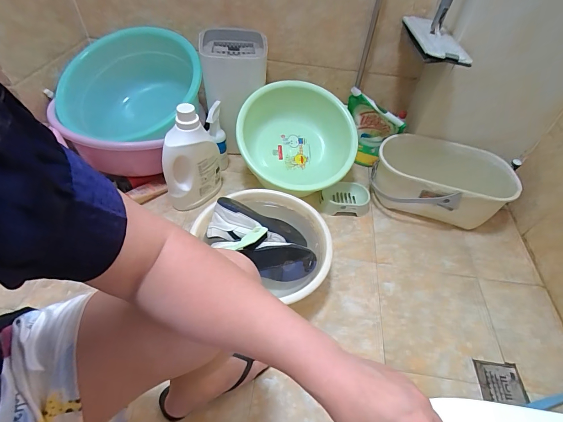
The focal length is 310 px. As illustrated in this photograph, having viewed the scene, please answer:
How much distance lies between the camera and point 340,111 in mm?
988

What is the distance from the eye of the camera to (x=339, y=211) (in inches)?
39.44

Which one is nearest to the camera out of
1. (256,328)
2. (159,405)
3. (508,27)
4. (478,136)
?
(256,328)

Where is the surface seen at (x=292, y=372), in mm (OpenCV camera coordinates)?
(10, 139, 267)

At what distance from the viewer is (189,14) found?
3.189 feet

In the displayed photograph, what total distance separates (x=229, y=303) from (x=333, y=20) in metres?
1.035

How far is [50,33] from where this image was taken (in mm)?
850

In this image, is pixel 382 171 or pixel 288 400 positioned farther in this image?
pixel 382 171

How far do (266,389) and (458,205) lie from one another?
715 mm

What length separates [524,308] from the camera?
797mm

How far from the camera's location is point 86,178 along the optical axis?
23.0 cm

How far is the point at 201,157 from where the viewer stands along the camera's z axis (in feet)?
2.927

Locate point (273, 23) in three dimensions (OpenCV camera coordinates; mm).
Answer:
(-24, -614, 1022)

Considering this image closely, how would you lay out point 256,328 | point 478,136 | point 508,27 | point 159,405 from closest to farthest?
point 256,328
point 159,405
point 508,27
point 478,136

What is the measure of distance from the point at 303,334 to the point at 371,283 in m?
0.622

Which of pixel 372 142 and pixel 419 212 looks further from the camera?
pixel 372 142

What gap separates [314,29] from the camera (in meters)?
1.042

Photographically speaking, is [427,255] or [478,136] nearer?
[427,255]

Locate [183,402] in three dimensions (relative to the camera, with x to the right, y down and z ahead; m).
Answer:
(-0.176, 0.344, 0.559)

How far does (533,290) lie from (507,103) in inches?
20.99

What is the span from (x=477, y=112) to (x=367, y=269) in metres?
0.597

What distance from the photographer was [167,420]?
62.5 cm

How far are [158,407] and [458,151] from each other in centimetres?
102.7
